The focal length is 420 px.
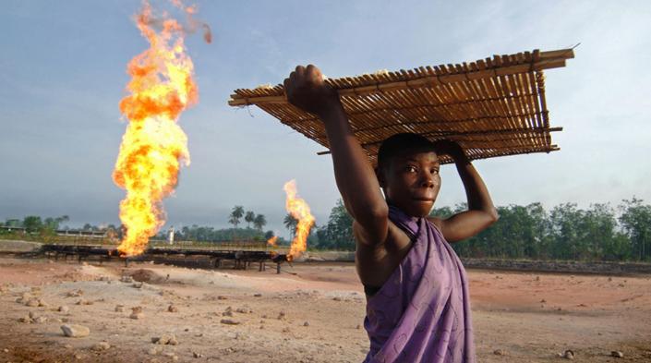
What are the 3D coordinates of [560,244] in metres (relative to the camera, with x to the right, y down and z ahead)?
(35.68, 9.55, 64.50)

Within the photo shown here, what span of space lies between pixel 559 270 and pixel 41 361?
43478 millimetres

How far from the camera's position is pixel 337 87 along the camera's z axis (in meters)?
1.79

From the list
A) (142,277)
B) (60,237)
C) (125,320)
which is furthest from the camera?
(60,237)

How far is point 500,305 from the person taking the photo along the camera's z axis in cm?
1484

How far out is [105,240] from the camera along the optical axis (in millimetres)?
49094

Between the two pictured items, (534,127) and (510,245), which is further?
(510,245)

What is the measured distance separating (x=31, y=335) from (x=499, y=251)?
66.0 m

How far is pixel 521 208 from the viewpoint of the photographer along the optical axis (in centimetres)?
6688

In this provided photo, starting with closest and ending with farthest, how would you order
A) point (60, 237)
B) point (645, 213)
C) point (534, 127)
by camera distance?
point (534, 127) < point (60, 237) < point (645, 213)

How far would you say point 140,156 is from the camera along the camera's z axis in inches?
755

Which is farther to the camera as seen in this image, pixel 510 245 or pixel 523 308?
pixel 510 245

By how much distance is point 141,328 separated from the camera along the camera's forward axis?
7.14 meters

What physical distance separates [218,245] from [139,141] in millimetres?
29803

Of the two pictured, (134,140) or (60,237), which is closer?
(134,140)

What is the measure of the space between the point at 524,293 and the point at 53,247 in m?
28.2

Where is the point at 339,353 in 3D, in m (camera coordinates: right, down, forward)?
(0.21, 2.61, 6.45)

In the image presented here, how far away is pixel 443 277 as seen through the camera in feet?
5.48

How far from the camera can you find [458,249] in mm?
63406

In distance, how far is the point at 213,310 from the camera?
10.2m

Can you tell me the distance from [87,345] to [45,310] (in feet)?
11.0

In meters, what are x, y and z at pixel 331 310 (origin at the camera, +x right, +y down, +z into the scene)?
(0.15, 3.52, 11.55)

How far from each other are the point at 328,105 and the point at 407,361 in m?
1.02
